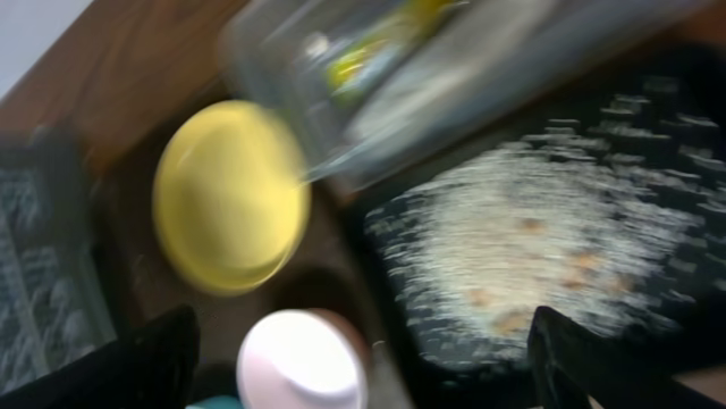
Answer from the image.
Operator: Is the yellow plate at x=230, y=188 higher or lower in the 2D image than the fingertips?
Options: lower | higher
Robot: higher
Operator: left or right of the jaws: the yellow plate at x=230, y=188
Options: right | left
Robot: left
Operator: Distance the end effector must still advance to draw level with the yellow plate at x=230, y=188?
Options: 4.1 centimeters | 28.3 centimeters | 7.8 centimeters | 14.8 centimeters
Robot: 28.3 centimeters
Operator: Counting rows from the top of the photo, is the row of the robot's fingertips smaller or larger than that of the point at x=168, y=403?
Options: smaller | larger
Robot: smaller
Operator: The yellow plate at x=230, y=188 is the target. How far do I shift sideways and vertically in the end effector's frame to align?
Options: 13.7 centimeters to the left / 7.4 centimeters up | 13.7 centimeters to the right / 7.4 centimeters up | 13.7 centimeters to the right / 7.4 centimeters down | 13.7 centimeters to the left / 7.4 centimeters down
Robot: 13.7 centimeters to the left / 7.4 centimeters down
